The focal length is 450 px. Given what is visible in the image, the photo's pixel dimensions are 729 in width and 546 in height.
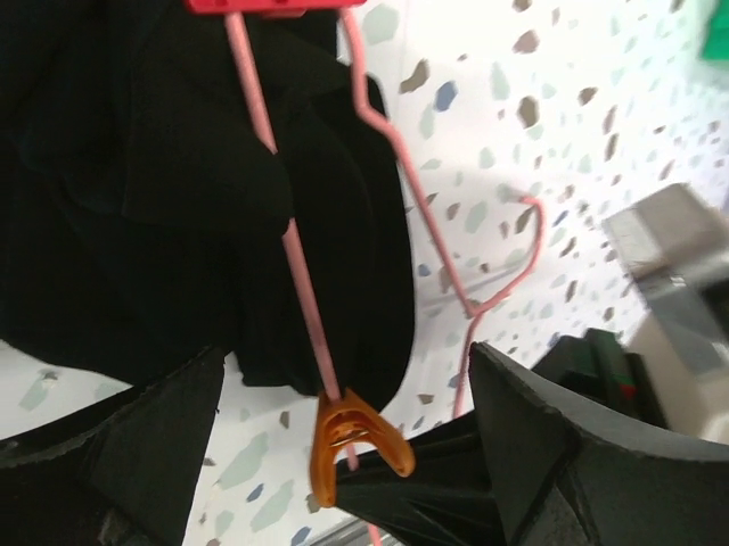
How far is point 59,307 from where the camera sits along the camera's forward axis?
146 mm

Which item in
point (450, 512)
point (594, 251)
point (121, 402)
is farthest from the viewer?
point (594, 251)

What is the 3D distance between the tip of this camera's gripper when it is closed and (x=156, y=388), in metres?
0.062

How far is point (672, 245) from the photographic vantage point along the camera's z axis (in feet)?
0.360

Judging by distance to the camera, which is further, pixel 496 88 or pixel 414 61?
pixel 496 88

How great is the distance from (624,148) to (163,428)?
0.378m

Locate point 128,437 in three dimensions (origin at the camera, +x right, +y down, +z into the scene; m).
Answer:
(-0.047, 0.031, 0.085)

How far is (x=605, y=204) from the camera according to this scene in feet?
1.190

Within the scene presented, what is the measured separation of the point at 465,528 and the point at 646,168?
1.153 feet

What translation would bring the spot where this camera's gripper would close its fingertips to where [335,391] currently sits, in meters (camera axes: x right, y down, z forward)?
(-0.005, 0.017, 0.011)

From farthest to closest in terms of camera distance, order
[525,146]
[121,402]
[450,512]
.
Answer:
[525,146]
[450,512]
[121,402]

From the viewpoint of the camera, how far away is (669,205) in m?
0.122

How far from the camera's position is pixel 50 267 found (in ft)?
0.460

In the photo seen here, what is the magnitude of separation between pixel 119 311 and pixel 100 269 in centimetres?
1.8

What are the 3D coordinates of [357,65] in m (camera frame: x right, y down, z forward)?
(-0.006, -0.086, 0.181)

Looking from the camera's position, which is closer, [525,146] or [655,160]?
[525,146]

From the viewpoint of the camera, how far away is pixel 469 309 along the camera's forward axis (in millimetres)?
300

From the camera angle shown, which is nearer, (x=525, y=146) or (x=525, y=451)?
(x=525, y=451)

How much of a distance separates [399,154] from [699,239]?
140mm

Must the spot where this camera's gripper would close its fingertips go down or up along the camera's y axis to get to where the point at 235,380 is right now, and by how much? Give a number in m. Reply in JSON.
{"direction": "down", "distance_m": 0.025}

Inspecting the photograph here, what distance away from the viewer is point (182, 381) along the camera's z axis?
11.1 centimetres

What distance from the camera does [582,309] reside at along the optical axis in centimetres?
40.5

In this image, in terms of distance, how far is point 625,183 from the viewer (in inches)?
14.61

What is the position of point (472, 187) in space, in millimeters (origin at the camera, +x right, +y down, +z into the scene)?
(59, -52, 259)

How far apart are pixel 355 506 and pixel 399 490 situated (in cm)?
2.7

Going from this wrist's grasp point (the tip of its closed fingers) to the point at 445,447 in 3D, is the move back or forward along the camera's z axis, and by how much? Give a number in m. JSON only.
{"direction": "forward", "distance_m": 0.025}

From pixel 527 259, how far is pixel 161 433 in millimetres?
280
